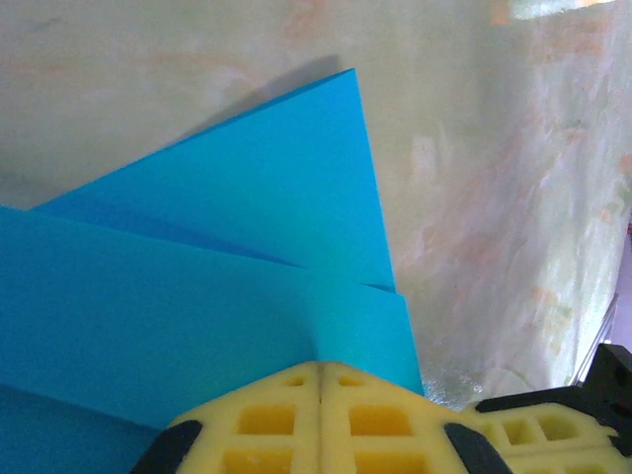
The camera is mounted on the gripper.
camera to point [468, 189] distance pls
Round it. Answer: About 5 inches.
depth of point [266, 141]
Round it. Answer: About 3 inches.
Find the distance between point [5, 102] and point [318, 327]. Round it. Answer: About 3 inches.
